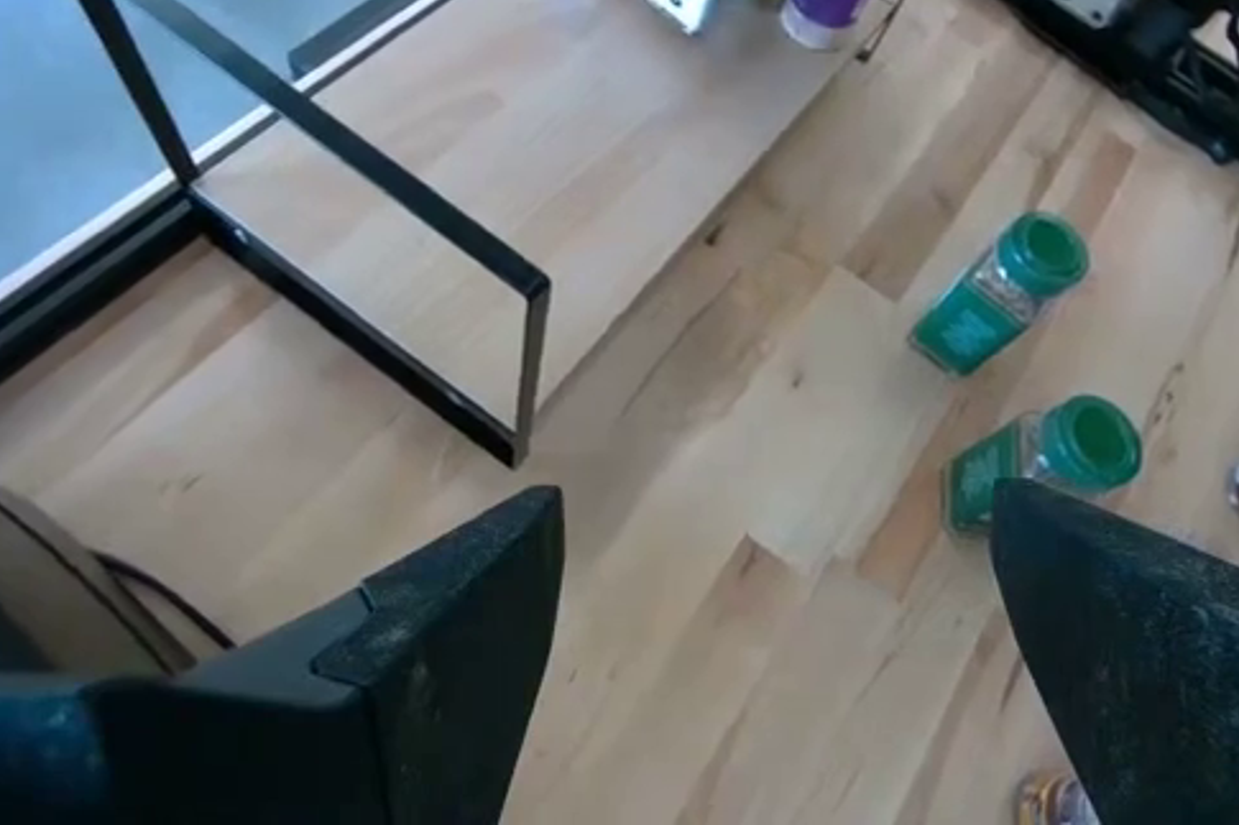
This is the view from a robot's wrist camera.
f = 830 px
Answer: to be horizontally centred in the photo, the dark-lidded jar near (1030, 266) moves left.
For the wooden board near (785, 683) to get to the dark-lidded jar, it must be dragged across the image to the right.
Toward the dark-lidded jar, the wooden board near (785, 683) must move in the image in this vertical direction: up.
